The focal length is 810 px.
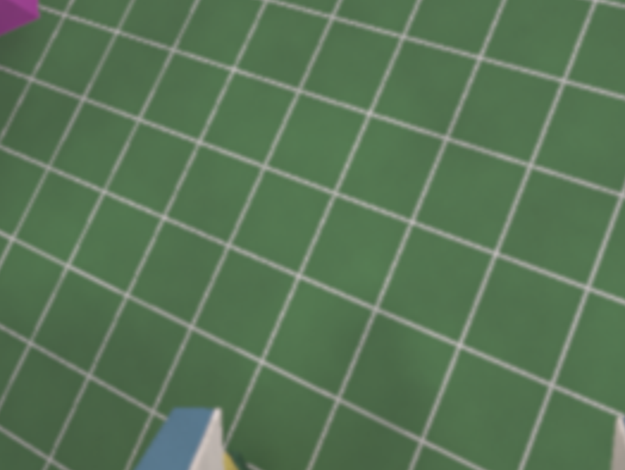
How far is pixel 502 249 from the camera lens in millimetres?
224

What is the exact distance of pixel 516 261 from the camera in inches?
8.74

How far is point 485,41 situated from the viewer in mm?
240

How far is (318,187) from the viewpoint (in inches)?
9.98

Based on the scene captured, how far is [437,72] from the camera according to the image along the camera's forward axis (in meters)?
0.244

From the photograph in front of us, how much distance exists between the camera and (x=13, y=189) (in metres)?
0.306

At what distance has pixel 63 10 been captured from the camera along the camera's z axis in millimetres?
316
